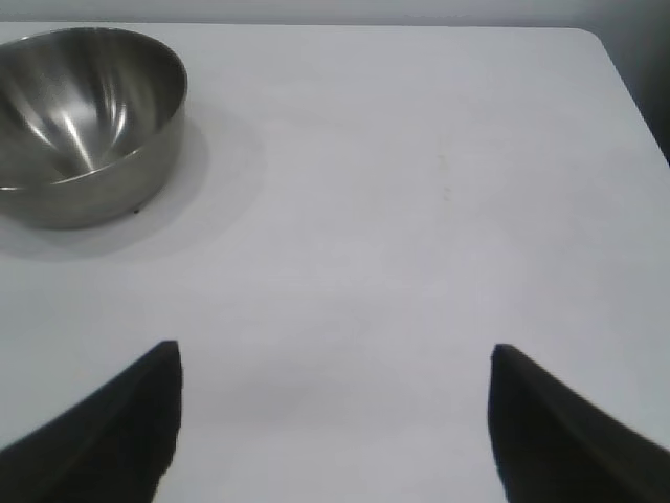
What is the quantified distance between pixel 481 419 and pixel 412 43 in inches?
16.84

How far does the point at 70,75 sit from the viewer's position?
0.47 metres

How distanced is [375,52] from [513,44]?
154 mm

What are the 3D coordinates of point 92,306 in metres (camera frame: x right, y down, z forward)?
(-0.173, 0.047, 0.381)

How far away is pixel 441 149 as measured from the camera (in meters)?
0.49

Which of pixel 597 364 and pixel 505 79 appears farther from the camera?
pixel 505 79

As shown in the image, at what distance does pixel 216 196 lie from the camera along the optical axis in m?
0.45

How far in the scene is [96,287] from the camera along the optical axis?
391 mm

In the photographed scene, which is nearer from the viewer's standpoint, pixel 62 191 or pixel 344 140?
pixel 62 191

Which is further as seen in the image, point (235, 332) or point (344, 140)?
point (344, 140)

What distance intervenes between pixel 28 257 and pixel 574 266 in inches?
16.10

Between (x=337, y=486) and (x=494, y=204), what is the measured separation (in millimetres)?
253

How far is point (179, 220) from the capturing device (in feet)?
1.42

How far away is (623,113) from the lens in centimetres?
51.8

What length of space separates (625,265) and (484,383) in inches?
5.99

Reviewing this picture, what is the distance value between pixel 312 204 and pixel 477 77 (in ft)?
0.81

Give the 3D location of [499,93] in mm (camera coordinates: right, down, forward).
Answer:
(162, -146, 541)

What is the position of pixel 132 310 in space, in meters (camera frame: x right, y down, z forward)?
(-0.144, 0.050, 0.379)

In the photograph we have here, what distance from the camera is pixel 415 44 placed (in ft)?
1.97

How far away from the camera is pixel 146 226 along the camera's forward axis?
0.43 m

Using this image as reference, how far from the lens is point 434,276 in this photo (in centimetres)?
39.6
